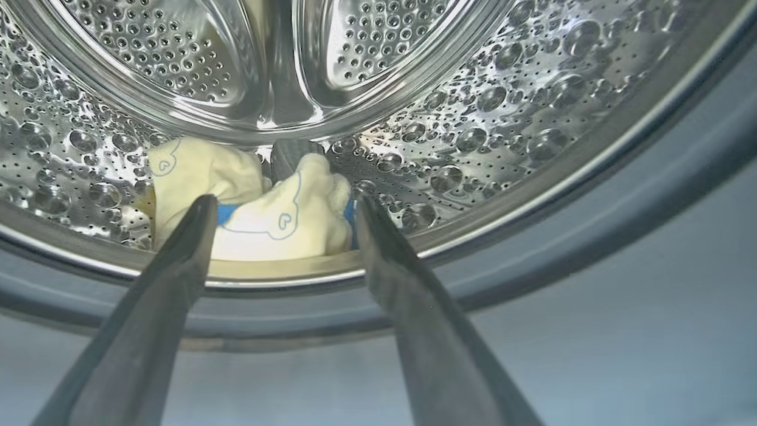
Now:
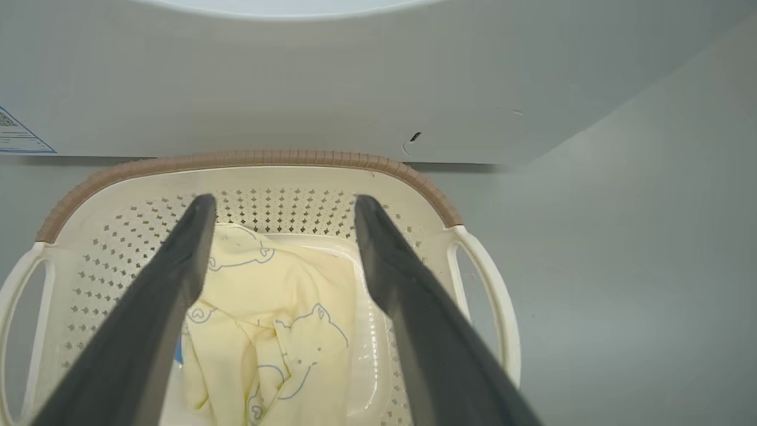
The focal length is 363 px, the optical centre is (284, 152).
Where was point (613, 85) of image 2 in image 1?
out of view
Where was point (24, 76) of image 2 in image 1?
out of view
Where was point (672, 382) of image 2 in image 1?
out of view
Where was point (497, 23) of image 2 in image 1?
out of view
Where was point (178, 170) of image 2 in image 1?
out of view
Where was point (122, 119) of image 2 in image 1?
out of view
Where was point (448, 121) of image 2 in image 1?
out of view
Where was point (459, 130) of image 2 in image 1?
out of view
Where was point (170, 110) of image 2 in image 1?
out of view
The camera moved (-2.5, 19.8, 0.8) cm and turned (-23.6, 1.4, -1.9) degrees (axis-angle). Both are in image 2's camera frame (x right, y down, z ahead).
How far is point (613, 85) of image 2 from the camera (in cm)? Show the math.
Same point in image 1: out of view, so can't triangulate
Depth by eye ≈ 26.3 cm
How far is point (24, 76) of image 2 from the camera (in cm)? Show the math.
Same point in image 1: out of view, so can't triangulate
Depth by eye ≈ 25.8 cm
